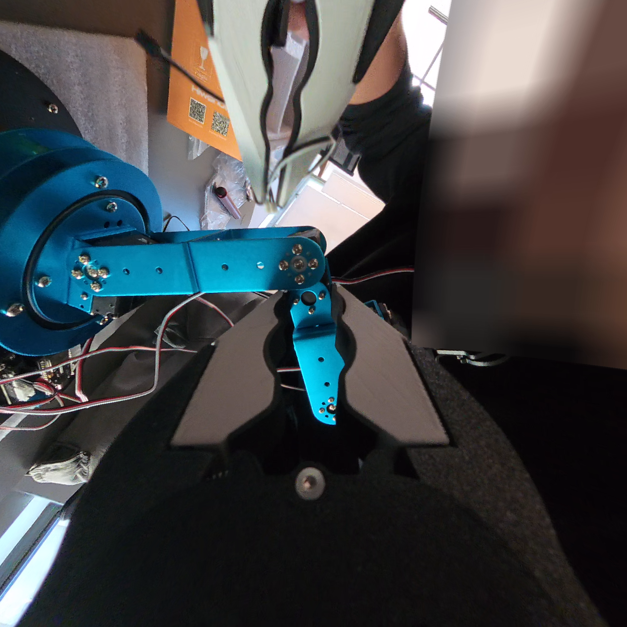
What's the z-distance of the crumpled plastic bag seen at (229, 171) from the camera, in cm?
roughly 47.4cm

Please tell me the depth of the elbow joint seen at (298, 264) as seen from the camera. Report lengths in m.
roughly 0.125m

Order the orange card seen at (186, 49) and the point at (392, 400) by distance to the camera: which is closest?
the point at (392, 400)

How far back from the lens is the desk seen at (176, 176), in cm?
roughly 34.1cm

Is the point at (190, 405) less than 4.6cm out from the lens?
no

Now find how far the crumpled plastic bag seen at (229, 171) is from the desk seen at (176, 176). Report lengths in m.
roughly 0.156m

